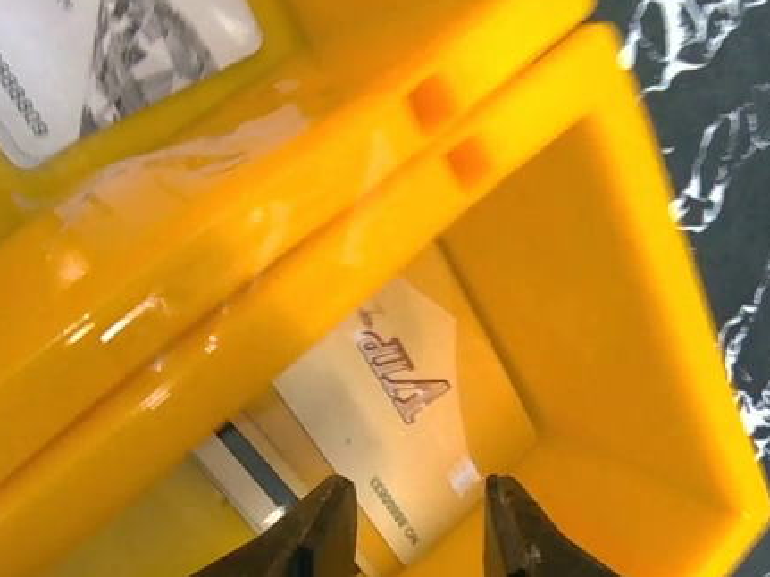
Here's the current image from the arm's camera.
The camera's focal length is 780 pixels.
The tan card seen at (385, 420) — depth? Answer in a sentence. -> As far as I can tell, the tan card seen at (385, 420) is 19.4 centimetres from the camera.
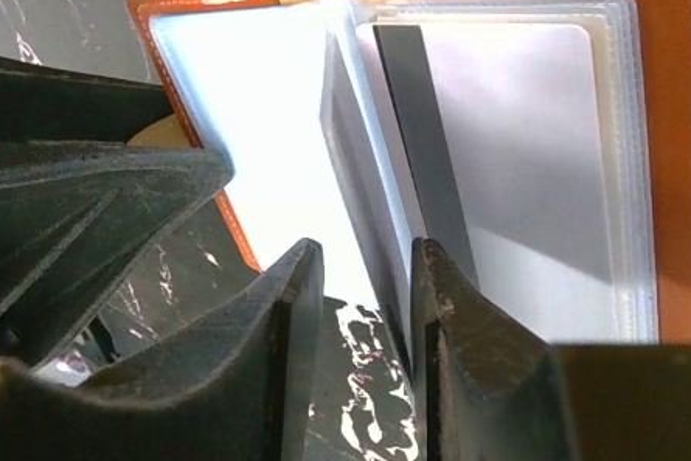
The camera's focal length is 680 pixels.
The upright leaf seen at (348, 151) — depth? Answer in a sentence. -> As far as I can tell, the upright leaf seen at (348, 151) is 15.7 centimetres from the camera.
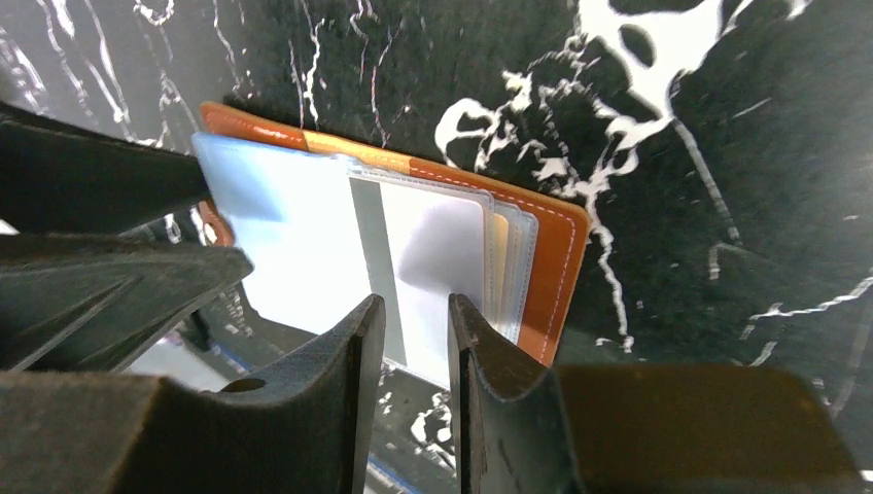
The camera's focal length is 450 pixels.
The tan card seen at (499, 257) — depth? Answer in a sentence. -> As far as I can tell, the tan card seen at (499, 257) is 13.9 centimetres from the camera.
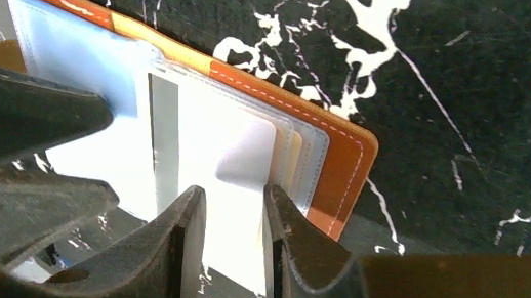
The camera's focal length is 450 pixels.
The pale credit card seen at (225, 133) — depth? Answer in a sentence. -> As far as I can tell, the pale credit card seen at (225, 133) is 15.5 centimetres from the camera.
